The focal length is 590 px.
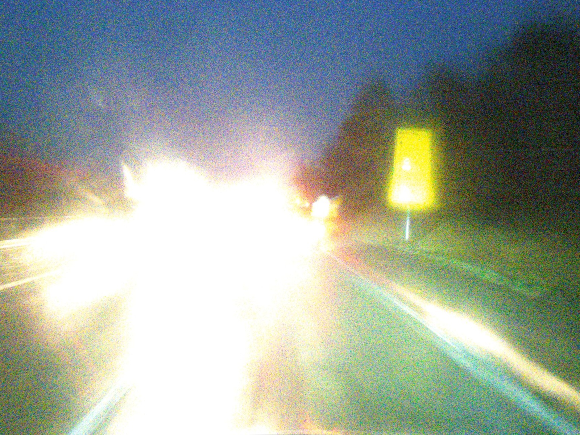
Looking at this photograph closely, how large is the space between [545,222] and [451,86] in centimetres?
1101

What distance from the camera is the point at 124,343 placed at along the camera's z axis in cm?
703

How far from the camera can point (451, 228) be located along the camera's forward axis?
24601 millimetres

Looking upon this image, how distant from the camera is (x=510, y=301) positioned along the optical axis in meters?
9.72

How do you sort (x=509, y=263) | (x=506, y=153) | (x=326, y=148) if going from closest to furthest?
(x=509, y=263) < (x=506, y=153) < (x=326, y=148)

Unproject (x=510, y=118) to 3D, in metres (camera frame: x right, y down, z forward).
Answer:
(9.67, -4.13, 25.53)

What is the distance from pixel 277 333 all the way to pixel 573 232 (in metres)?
12.1

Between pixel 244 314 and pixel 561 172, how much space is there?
48.8 feet

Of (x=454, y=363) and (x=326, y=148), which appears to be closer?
(x=454, y=363)

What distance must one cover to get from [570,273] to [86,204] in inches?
2246

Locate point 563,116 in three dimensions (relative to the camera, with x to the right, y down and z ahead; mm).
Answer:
(9898, -3485, 21072)

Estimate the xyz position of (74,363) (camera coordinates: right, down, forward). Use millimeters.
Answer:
(-2239, 1446, 6104)

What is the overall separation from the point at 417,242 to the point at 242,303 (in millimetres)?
16687

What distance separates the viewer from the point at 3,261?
12432mm

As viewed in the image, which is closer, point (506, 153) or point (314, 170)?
point (506, 153)

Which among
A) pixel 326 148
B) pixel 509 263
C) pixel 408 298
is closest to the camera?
pixel 408 298

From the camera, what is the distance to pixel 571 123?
63.1 ft

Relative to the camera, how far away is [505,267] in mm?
17204

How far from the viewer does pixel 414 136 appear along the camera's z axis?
28.6m

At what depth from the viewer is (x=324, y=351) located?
665 centimetres

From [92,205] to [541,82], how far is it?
52599 millimetres

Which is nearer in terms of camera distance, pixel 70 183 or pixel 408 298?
pixel 408 298

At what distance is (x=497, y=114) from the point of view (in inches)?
1012
